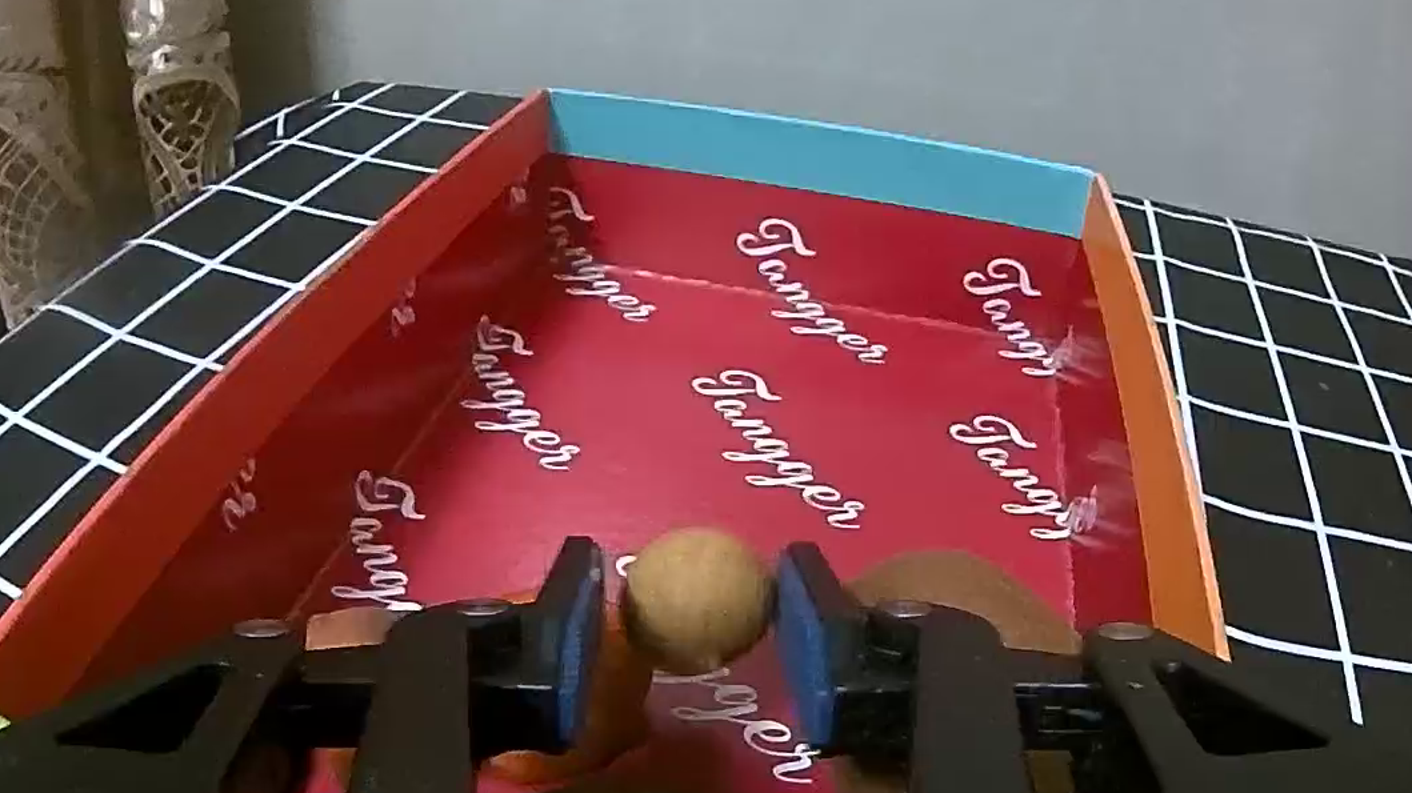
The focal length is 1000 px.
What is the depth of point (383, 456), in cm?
22.4
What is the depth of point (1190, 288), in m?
0.33
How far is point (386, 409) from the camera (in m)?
0.22
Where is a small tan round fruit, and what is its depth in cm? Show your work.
Position in the image: (694, 587)
Edge pixels: (697, 528), (697, 673)
Apparent size = 673 − 528 = 145 px
True size ≈ 2.1 cm
Depth = focal length × true size / apparent size = 1000 × 2.1 / 145 = 14.5 cm
